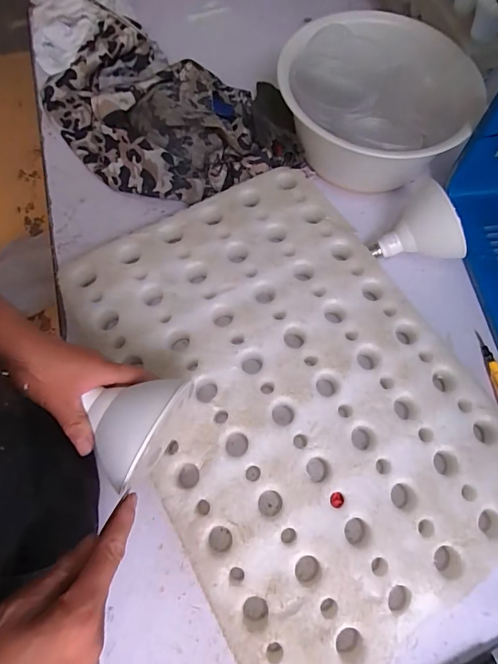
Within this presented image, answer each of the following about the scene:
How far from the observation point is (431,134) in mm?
529

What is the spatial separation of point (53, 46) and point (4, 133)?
1156mm

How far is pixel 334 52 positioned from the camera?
1.710 feet

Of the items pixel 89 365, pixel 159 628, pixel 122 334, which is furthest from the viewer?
pixel 122 334

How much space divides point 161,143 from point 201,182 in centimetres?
8.3

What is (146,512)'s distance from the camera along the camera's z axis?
0.44 m

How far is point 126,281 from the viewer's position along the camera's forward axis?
0.51 meters

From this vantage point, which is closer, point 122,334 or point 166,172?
point 122,334

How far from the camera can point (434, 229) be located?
47.2cm

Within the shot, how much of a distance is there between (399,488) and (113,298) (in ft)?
1.34

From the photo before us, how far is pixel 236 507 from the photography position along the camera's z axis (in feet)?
1.33

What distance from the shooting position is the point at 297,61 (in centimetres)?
52.0

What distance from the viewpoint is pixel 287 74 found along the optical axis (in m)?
0.51

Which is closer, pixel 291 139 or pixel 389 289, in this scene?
pixel 389 289

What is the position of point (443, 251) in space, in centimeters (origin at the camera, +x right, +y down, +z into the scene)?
(26.0, -10.8, 48.8)

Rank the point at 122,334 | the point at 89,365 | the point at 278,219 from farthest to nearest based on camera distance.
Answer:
the point at 278,219, the point at 122,334, the point at 89,365

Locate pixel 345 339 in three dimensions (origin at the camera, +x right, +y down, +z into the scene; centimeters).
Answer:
(12.0, 0.8, 46.7)

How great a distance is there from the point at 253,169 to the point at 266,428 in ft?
1.21

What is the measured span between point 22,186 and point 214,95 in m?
1.28

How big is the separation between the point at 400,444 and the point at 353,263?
23.5cm

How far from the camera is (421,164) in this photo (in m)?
0.55

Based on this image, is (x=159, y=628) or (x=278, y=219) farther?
(x=278, y=219)

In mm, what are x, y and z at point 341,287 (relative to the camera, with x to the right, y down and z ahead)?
(122, -59, 494)
